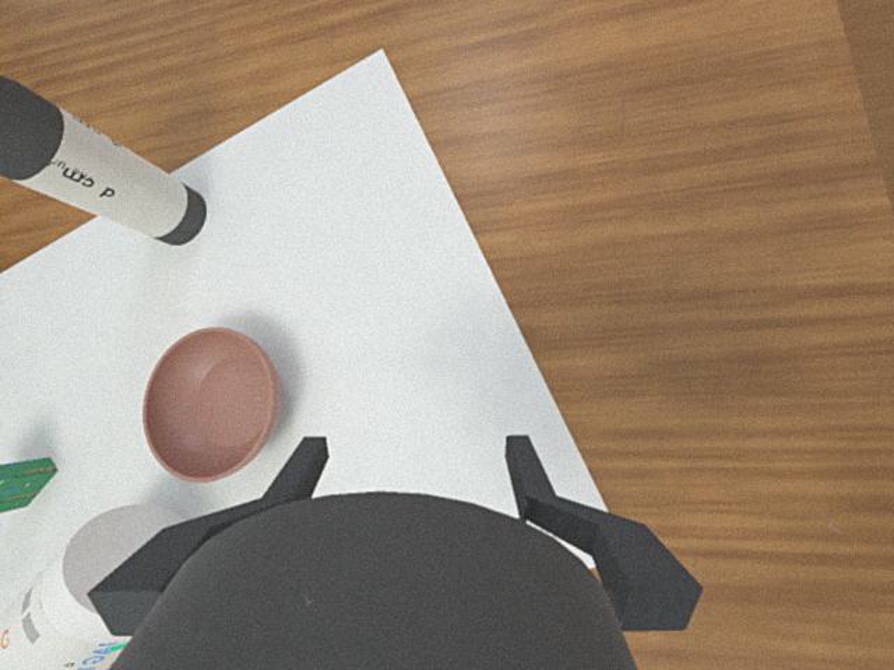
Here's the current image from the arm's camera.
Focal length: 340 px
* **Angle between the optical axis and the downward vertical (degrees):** 14
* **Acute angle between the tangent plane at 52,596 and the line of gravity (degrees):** 84
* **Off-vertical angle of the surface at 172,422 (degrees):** 39
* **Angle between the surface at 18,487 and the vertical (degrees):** 0
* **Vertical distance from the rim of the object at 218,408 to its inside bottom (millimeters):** 20
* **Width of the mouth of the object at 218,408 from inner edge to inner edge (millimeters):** 81
